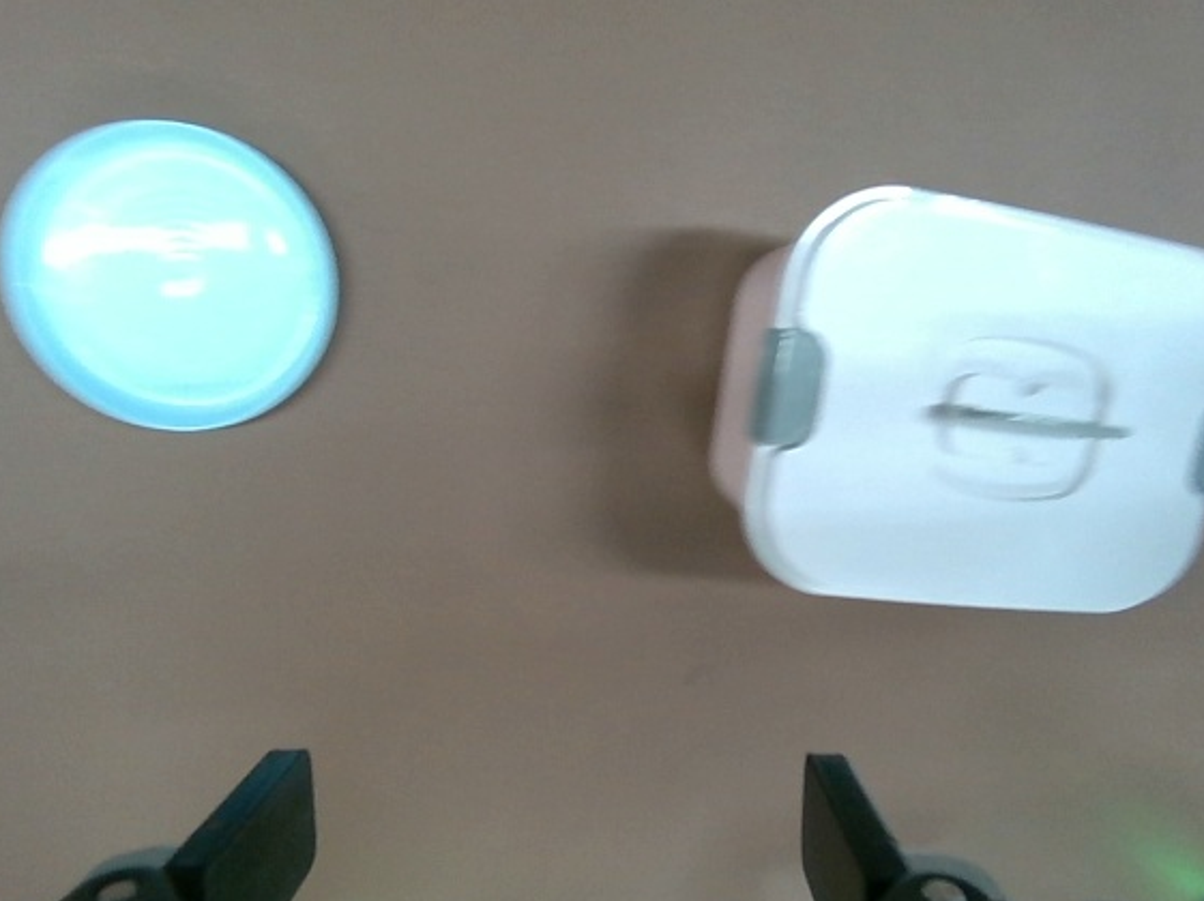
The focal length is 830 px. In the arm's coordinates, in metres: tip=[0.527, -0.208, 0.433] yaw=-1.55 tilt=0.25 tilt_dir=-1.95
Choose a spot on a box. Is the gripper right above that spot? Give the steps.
Box: at (999, 400)
Spot straight below the gripper: (454, 466)
Gap right in the picture ≈ 0.316 m
Gap up in the picture ≈ 0.045 m
Picture right, in the arm's axes = (cos(yaw), sin(yaw)) = (cos(-1.55), sin(-1.55)) = (0.021, -1.000)
Picture up, in the arm's axes = (-sin(yaw), cos(yaw)) = (1.000, 0.021)
Move = gap right * picture right + gap up * picture up = 0.316 * (0.021, -1.000) + 0.045 * (1.000, 0.021) = (0.052, -0.315) m
Goal = tip + move = (0.527, -0.208) + (0.052, -0.315) = (0.579, -0.523) m
Distance to move = sqrt(0.052^2 + (-0.315)^2) = 0.319 m
Lined up (within 0.02 m)? 0.319 >= 0.02, so no
